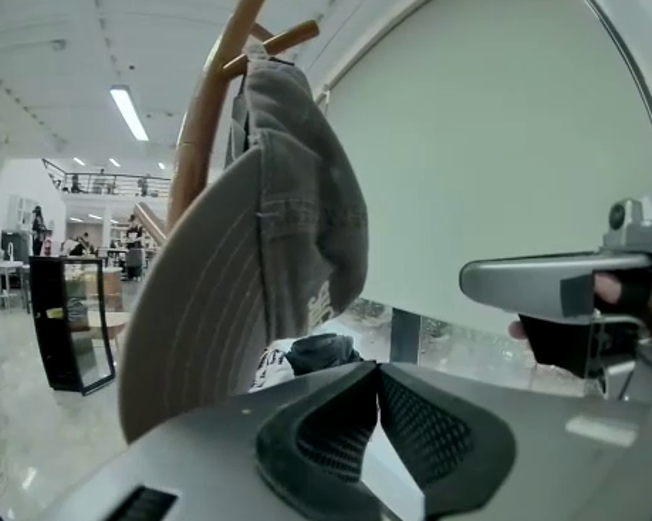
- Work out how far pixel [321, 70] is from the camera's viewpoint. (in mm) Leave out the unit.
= 1388
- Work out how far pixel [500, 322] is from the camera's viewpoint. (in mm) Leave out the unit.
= 464
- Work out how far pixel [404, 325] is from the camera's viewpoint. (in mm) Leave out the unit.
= 902
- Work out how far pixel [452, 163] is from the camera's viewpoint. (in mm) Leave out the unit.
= 609
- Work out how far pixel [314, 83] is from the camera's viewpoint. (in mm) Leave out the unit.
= 1531
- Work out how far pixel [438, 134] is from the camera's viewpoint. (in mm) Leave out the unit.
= 654
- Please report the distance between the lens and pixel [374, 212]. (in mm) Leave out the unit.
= 996
